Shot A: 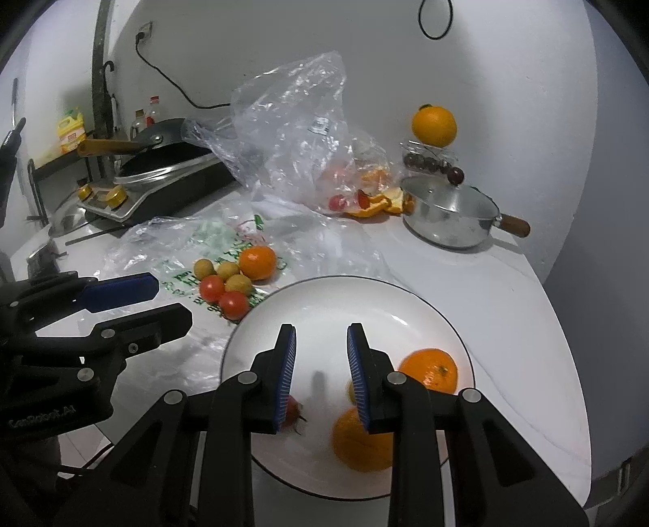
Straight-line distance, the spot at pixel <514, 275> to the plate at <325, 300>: 0.29 m.
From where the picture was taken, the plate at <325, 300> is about 0.22 m away.
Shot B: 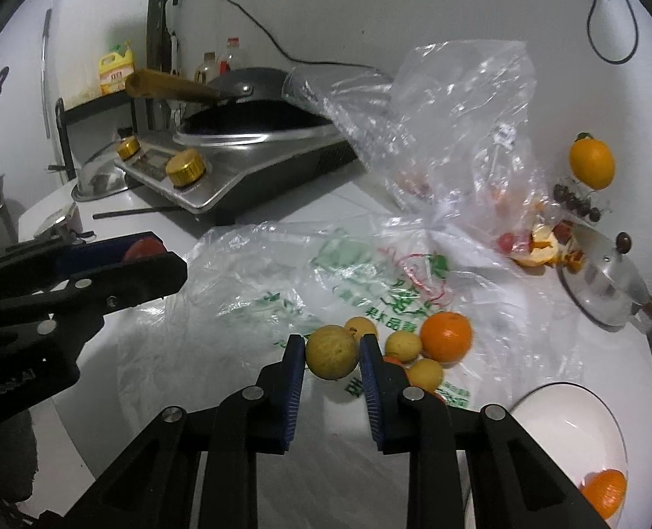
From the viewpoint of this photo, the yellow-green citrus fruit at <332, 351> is 0.11 m away.
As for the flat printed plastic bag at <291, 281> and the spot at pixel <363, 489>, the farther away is the flat printed plastic bag at <291, 281>.
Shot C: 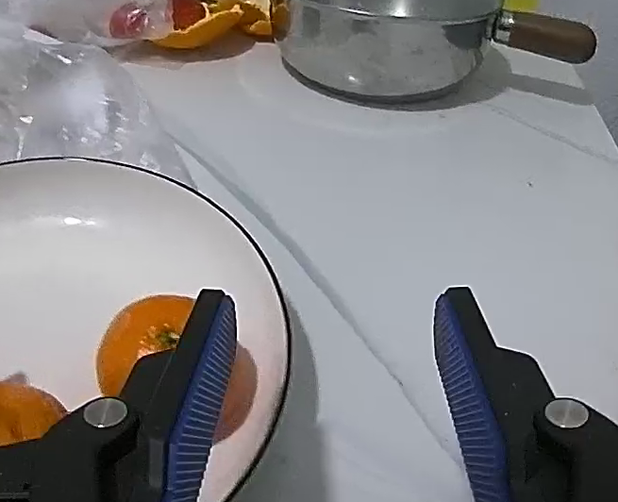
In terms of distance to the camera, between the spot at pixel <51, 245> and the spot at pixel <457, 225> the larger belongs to the spot at pixel <457, 225>.
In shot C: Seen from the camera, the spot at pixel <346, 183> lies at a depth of 0.30 m.
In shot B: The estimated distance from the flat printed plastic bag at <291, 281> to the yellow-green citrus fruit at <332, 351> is 0.13 m.
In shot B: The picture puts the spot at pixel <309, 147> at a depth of 0.31 m.
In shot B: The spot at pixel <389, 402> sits 0.07 m from the camera.
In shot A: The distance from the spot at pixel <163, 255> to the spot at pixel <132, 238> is 0.05 m.
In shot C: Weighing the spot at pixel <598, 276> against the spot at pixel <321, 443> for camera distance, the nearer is the spot at pixel <321, 443>.
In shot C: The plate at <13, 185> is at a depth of 0.23 m.
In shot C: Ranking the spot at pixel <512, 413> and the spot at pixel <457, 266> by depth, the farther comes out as the spot at pixel <457, 266>.
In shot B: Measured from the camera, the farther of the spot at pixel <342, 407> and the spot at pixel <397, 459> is the spot at pixel <342, 407>.
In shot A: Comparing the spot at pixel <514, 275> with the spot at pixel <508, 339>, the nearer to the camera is the spot at pixel <508, 339>.
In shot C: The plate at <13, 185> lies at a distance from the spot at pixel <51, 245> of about 0.03 m.
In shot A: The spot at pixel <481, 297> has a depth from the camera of 0.25 m.
